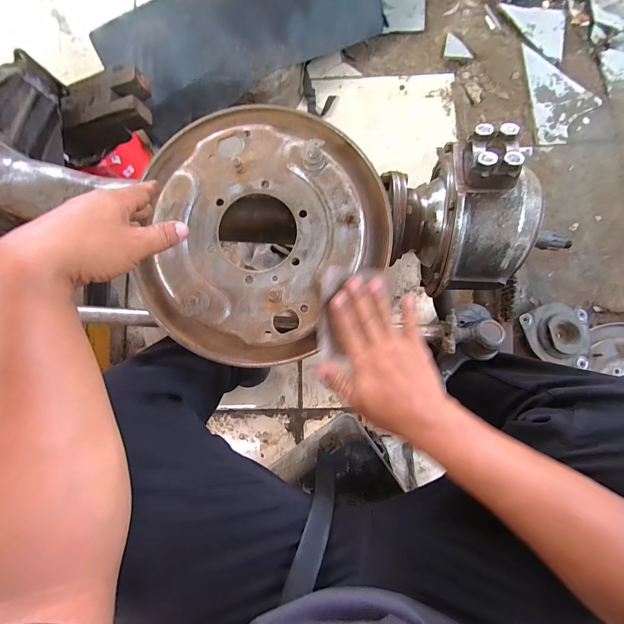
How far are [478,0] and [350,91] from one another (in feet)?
1.324

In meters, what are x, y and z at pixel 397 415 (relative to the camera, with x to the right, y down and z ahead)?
(0.080, 0.097, 0.293)

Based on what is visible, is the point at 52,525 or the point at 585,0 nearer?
the point at 52,525

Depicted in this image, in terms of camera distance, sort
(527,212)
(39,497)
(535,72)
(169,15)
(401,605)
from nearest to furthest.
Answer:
(39,497) → (401,605) → (527,212) → (169,15) → (535,72)

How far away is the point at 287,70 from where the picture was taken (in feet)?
2.225

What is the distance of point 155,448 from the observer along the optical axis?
0.273 meters

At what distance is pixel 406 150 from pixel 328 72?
27.6 centimetres

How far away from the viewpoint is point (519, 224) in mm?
351

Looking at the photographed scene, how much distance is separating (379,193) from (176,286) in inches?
10.26

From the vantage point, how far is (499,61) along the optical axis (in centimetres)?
76.8

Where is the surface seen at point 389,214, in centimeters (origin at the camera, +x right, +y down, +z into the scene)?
(9.1, -11.4, 36.7)

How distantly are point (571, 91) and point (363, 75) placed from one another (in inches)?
19.45

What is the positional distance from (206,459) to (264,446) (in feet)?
1.393

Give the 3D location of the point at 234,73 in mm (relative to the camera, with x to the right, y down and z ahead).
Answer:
(-161, -496, 653)

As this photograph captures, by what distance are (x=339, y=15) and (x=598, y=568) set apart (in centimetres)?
96.6

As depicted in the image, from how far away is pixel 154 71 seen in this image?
0.654 metres

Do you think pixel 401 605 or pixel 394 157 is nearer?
pixel 401 605

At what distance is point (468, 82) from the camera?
2.523 ft

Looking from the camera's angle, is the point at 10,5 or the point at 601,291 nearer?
the point at 601,291

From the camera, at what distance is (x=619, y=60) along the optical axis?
75.3cm

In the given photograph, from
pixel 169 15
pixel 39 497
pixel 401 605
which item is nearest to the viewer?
pixel 39 497

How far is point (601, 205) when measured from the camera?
71.2 centimetres

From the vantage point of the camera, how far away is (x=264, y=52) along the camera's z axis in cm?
65.4
